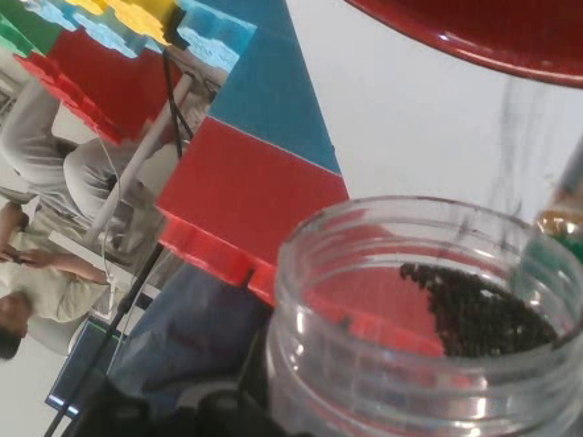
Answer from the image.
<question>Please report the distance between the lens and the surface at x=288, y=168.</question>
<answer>~104.6 cm.</answer>
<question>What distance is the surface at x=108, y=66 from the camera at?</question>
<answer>~219.0 cm.</answer>
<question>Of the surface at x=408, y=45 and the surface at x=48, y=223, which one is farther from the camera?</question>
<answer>The surface at x=48, y=223.</answer>
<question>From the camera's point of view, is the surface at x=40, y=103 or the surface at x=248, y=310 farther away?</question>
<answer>The surface at x=40, y=103.</answer>
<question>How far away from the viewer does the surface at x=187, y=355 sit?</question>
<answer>~116.0 cm.</answer>
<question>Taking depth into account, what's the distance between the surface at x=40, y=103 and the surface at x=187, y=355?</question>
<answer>~182.7 cm.</answer>
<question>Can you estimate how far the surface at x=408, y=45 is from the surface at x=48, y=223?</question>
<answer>~264.5 cm.</answer>
